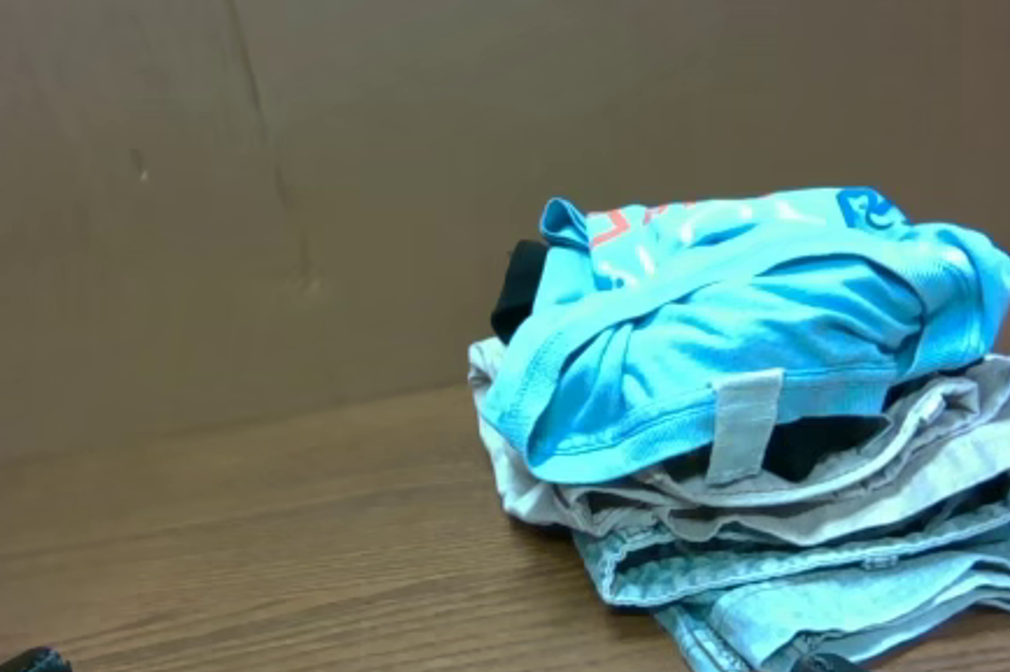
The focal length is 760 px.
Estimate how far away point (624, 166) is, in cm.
55.0
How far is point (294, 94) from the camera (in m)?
0.527
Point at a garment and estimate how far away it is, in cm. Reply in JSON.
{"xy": [738, 317], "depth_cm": 30.0}
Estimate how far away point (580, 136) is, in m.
0.540
